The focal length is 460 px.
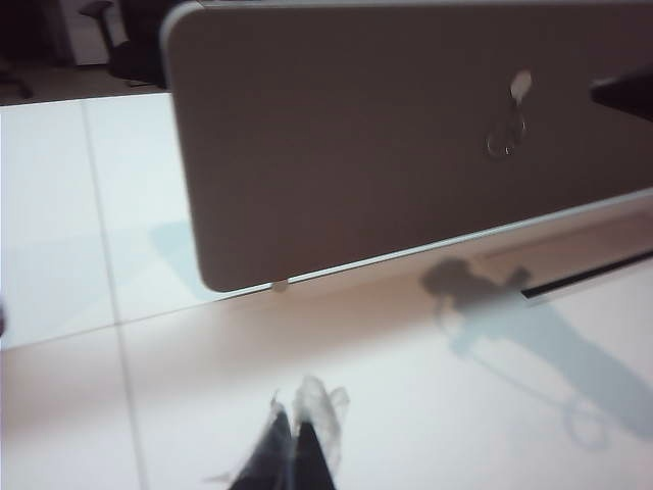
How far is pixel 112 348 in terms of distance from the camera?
52.5 cm

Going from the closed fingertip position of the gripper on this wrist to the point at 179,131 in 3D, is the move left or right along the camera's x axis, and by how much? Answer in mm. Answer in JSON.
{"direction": "left", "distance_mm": 131}

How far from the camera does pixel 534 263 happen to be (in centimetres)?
70.6

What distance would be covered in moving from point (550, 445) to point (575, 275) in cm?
30.0

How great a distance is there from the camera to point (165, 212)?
727mm

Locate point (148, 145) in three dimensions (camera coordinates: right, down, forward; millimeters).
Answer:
(-356, -192, 887)

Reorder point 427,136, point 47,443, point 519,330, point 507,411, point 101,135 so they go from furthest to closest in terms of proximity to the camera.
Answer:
point 101,135 → point 519,330 → point 427,136 → point 507,411 → point 47,443

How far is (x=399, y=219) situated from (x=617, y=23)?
36.2 cm

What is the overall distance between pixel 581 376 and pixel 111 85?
2.842 m

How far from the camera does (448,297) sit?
0.633 meters

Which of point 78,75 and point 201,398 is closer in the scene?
point 201,398

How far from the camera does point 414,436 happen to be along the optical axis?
47.5 cm

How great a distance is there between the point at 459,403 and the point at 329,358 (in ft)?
0.499

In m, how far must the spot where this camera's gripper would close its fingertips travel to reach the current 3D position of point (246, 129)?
0.383

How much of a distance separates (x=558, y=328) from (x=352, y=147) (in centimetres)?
36.1

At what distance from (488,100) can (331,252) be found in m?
0.266

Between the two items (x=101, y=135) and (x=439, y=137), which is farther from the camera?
(x=101, y=135)

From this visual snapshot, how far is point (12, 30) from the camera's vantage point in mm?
2602

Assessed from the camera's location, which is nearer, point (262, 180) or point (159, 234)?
point (262, 180)

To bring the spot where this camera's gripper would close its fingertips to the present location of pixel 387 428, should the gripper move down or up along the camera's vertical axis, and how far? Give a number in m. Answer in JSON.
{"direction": "down", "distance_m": 0.149}

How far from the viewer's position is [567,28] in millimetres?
547

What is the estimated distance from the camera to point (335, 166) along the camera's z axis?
513mm

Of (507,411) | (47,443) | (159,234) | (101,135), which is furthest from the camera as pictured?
(101,135)

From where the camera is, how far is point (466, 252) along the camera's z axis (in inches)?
28.08

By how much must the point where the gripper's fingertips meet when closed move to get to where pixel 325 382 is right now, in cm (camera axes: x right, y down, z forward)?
(-0.1, 11.3, 41.8)

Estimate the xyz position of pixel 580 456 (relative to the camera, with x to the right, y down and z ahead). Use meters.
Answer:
(0.248, 0.214, 0.472)

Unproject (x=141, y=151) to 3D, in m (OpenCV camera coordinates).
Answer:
(-0.362, -0.177, 0.868)
